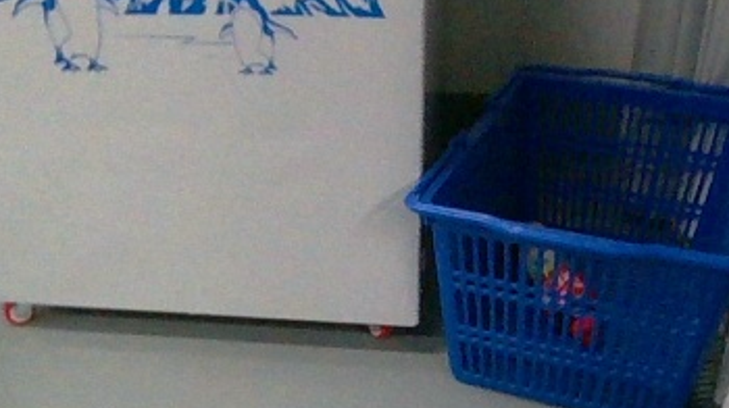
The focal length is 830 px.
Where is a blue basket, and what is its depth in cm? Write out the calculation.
Pixel: (598, 211)
Edges: (557, 404), (612, 74)
Span in the image = √((612 - 557)² + (404 - 74)²) = 335 px
Physical span ≈ 41.4 cm
Distance = focal length · physical span / span in the image = 830 · 41.4 / 335 = 102.6 cm
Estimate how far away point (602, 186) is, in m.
1.09
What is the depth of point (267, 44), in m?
0.84
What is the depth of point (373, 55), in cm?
84.1
